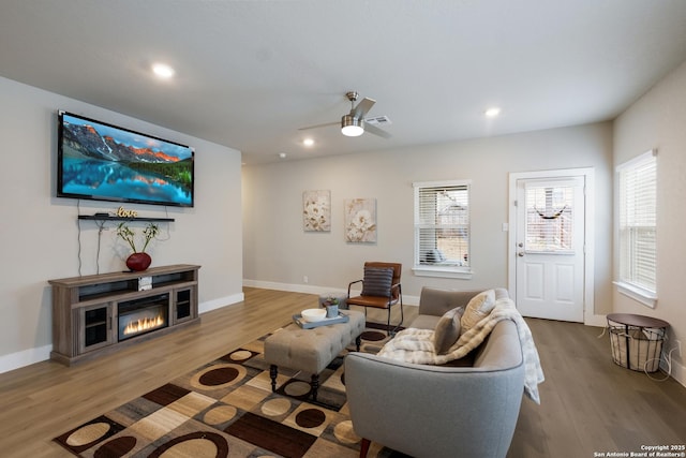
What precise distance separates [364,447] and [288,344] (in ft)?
3.14

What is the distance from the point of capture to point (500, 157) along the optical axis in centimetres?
466

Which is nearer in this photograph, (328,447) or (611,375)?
(328,447)

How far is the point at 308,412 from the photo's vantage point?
7.22ft

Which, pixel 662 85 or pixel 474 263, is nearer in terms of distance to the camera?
pixel 662 85

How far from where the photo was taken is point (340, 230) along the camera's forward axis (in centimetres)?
586

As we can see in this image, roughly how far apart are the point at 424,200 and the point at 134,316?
449 centimetres

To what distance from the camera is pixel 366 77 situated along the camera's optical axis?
2.84m

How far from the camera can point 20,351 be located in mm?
2959

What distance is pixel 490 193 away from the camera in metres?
4.72

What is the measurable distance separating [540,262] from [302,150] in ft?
14.0

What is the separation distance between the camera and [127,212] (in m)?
3.73

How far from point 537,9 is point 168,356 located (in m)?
4.35

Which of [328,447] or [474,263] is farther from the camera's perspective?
[474,263]

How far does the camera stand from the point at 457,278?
193 inches

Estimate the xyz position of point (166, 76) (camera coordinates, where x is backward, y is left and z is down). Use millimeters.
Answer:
(-2826, 1664, -1437)

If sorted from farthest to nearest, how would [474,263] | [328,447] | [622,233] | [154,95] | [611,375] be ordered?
[474,263]
[622,233]
[154,95]
[611,375]
[328,447]

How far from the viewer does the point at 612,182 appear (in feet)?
13.2

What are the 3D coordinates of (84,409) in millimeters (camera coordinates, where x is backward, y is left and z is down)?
(-2266, 1959, 1363)

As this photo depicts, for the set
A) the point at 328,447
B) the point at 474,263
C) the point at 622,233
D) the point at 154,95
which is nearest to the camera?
the point at 328,447

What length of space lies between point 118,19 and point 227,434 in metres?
2.90

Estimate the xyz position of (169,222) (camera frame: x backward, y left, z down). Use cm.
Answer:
(-434, 251, -9)

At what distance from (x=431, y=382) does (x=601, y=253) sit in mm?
4187
